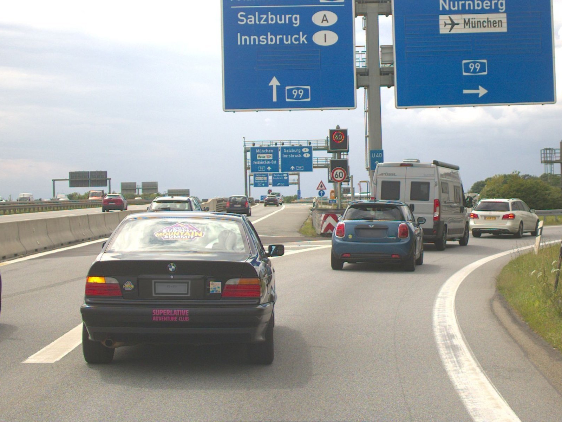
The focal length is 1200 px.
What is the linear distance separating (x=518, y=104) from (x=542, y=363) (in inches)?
1661

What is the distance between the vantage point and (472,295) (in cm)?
1844

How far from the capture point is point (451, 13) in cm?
5187

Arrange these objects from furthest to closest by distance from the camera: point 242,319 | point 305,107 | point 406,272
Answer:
point 305,107
point 406,272
point 242,319

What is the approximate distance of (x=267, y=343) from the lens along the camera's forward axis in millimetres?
9831

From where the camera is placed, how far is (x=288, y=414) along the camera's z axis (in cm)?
836

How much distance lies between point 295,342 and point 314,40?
40546 millimetres

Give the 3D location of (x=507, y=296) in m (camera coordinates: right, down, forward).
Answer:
(3.48, 1.30, 18.43)

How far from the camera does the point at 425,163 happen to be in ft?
111

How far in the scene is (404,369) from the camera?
10.6 meters

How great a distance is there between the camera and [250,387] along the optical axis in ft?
31.6

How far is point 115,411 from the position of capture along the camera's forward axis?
8555mm

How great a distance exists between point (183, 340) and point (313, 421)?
1946mm

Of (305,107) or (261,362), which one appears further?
(305,107)

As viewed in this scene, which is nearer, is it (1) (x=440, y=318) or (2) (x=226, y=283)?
(2) (x=226, y=283)

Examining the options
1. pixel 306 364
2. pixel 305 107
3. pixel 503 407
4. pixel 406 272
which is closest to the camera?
pixel 503 407

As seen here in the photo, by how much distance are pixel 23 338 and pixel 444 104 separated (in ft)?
134

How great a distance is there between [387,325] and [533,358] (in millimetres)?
3057

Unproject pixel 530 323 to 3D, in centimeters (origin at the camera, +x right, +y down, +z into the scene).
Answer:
(301, 134, 1443)

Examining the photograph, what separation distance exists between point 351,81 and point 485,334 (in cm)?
3933

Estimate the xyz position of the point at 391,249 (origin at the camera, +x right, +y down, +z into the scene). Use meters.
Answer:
(2.21, 0.76, 23.98)

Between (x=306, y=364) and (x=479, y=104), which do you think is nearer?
(x=306, y=364)

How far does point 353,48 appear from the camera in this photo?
5185 cm
